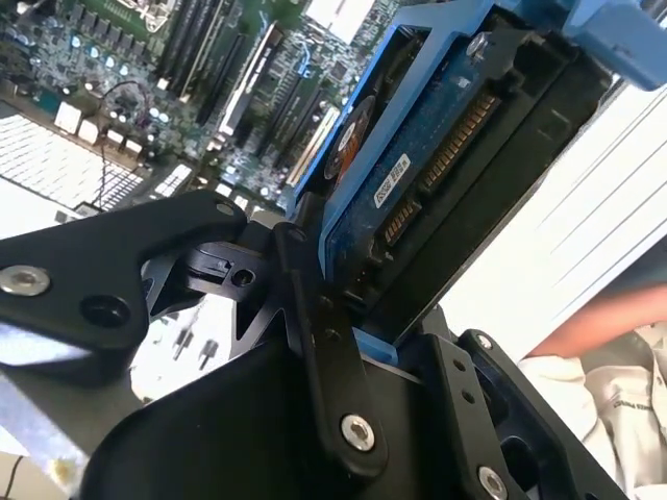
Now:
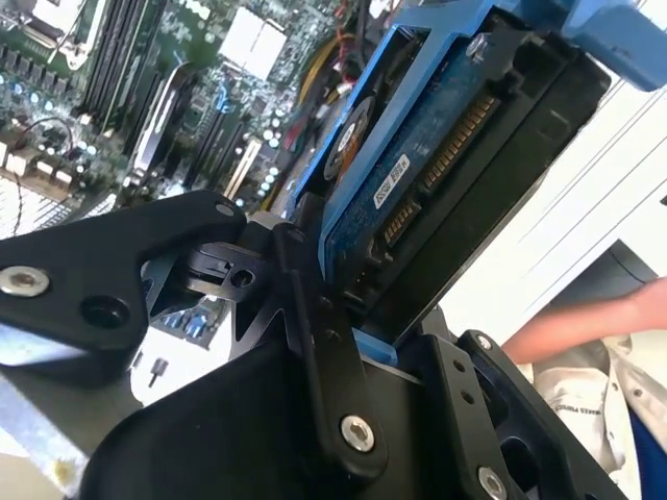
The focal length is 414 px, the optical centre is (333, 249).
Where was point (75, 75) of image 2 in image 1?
[153, 38]
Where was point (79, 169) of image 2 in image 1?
[150, 137]
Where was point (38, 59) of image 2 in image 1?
[115, 21]
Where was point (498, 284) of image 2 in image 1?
[563, 264]
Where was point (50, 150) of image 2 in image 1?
[122, 117]
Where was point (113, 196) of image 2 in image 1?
[182, 167]
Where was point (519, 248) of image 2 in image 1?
[588, 226]
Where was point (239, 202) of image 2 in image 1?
hidden
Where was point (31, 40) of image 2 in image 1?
[111, 1]
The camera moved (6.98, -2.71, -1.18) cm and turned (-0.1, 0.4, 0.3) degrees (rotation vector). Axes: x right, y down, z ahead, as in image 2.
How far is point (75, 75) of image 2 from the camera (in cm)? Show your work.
Match in image 1: (153, 38)
Lens distortion: small
With the camera's turn undone = (153, 38) rotated by (0.1, -0.4, -0.3) degrees = (148, 37)
Disparity in x = 148 - 75 = 73 px
Pixels from centre = 148 - 333 = -185 px
Depth = (focal length * move right - pixels from centre * move ahead) / disparity = (414 * 6.98 - (-185) * (-1.18)) / 73 = (2889.72 - 218.3) / 73 = 2671.42 / 73 = 36.6 cm
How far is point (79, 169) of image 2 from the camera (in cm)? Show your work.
Match in image 1: (150, 137)
Lens distortion: small
With the camera's turn undone = (150, 137) rotated by (0.1, -0.4, -0.3) degrees = (146, 137)
Disparity in x = 146 - 79 = 67 px
Pixels from centre = 146 - 333 = -187 px
Depth = (focal length * move right - pixels from centre * move ahead) / disparity = (414 * 6.98 - (-187) * (-1.18)) / 67 = (2889.72 - 220.66) / 67 = 2669.06 / 67 = 39.8 cm
